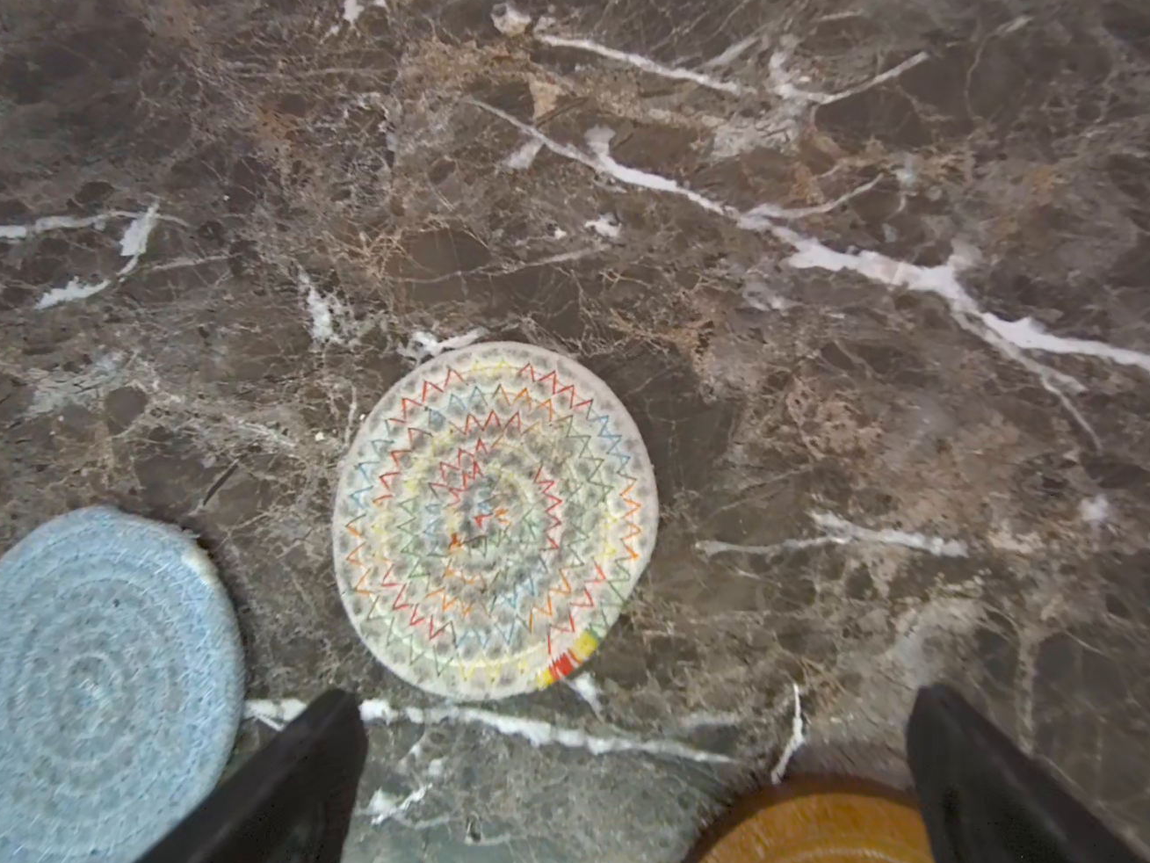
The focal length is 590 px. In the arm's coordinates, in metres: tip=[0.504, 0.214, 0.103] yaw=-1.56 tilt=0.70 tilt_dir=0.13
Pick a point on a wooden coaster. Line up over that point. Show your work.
Wooden coaster: at (820, 841)
Where the gripper would land: (654, 624)
Gap right in the image ≈ 0.045 m
Gap up in the image ≈ -0.050 m
Image right, in the arm's axes = (cos(yaw), sin(yaw)) = (cos(-1.56), sin(-1.56)) = (0.011, -1.000)
Image up, in the arm's axes = (-sin(yaw), cos(yaw)) = (1.000, 0.011)
Move = gap right × image right + gap up × image up = 0.045 × (0.011, -1.000) + (-0.050) × (1.000, 0.011) = (-0.050, -0.046) m
Target = tip + move = (0.504, 0.214) + (-0.050, -0.046) = (0.454, 0.168) m
Distance to move = √((-0.050)² + (-0.046)²) = 0.068 m
Already lined up (within 0.02 m)? 0.068 ≥ 0.02, so no
